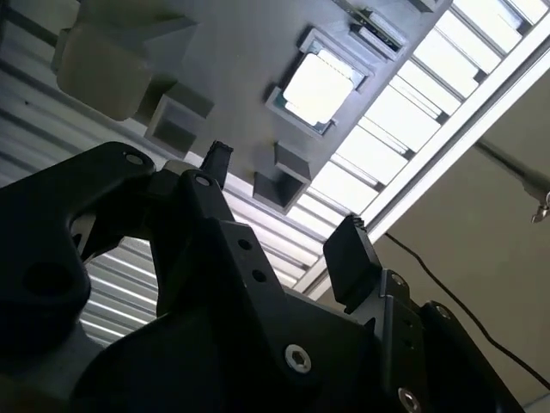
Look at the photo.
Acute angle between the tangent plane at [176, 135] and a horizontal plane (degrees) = 88
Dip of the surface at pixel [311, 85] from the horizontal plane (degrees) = 4
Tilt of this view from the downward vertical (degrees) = 34
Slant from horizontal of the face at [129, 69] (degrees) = 12
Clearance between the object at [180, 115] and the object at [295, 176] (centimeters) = 6
